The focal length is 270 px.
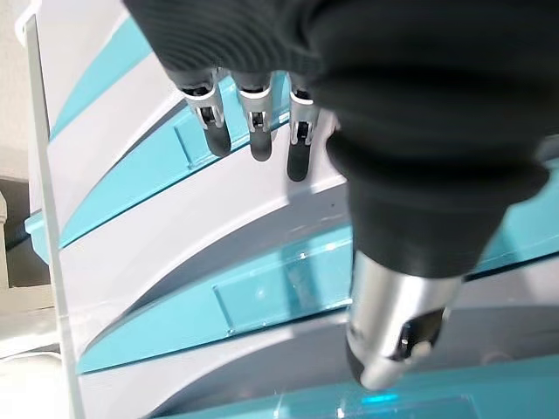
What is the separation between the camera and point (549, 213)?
82mm

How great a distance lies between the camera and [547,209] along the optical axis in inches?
3.25

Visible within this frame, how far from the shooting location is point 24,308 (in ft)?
2.81

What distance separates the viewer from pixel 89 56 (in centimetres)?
21.1

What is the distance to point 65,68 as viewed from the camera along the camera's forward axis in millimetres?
228

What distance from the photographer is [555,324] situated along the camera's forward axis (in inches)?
3.17

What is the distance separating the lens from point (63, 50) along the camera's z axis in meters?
0.23
